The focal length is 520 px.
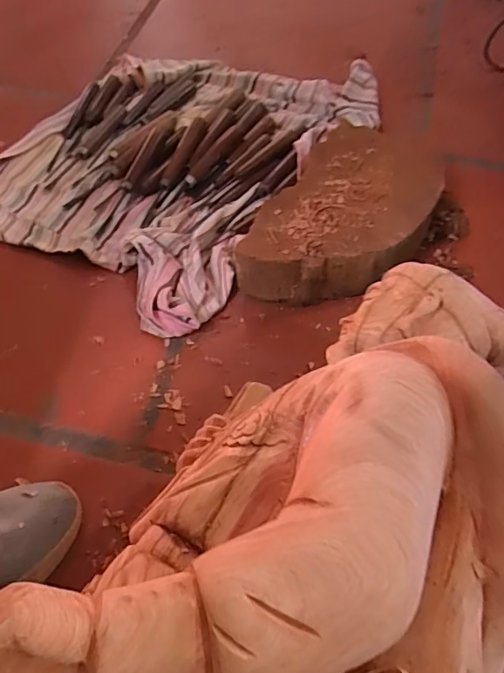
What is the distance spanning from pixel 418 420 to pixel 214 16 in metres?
1.105

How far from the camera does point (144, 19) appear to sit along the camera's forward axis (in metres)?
1.066

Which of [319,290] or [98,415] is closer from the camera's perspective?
[98,415]

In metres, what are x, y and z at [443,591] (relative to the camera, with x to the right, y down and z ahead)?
(0.094, 0.125, 0.252)

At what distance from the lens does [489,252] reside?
26.97 inches

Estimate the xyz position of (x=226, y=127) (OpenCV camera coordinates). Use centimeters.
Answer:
(-3.8, -30.6, 75.5)

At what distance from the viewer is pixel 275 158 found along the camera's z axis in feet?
2.380

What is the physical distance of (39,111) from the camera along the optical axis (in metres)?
0.863

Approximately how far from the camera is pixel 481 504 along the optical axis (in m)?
0.260

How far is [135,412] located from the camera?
0.527 meters

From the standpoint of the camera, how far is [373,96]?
871mm

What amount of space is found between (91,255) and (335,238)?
0.973ft

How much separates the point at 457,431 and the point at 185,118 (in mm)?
697

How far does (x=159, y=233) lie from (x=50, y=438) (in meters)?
0.277

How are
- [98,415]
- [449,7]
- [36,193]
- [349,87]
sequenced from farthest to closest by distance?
1. [449,7]
2. [349,87]
3. [36,193]
4. [98,415]

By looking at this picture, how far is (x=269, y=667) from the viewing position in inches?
6.56

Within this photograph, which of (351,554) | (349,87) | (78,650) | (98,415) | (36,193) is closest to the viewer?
(78,650)

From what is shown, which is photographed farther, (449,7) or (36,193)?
(449,7)

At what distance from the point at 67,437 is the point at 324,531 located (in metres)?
0.372

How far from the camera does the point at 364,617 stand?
18.2cm

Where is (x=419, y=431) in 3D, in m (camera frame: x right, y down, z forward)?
(0.082, 0.046, 0.252)

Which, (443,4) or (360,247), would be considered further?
(443,4)

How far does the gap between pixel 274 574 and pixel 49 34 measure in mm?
1127
